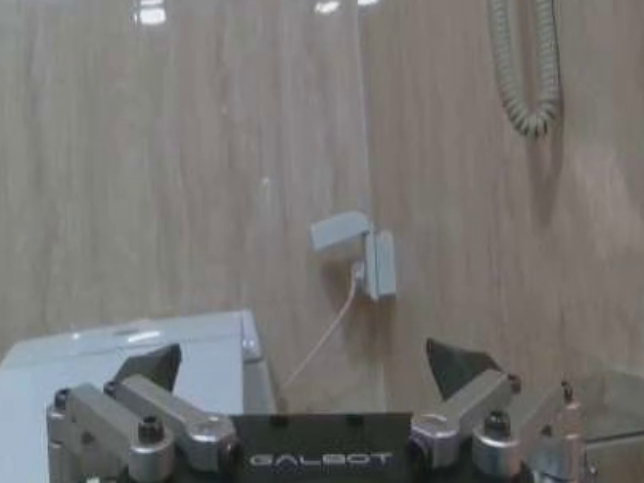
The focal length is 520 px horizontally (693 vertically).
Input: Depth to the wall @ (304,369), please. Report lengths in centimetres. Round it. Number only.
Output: 107
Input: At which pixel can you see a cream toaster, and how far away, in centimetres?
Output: not in frame
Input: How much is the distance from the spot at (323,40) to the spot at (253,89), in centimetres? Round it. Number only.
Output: 18
